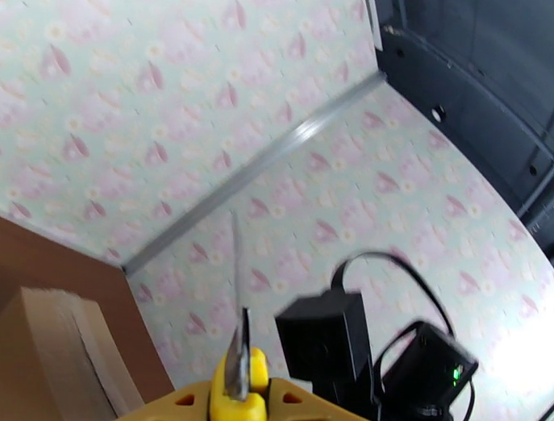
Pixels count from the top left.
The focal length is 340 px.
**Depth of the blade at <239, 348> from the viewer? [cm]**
around 7 cm

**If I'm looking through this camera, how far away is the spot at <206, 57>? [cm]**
around 61 cm

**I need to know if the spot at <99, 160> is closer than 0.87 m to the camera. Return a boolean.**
true

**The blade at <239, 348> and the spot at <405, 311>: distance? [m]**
around 0.72 m

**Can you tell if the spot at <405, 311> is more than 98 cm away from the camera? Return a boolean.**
false

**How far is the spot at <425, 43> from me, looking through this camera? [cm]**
around 254 cm

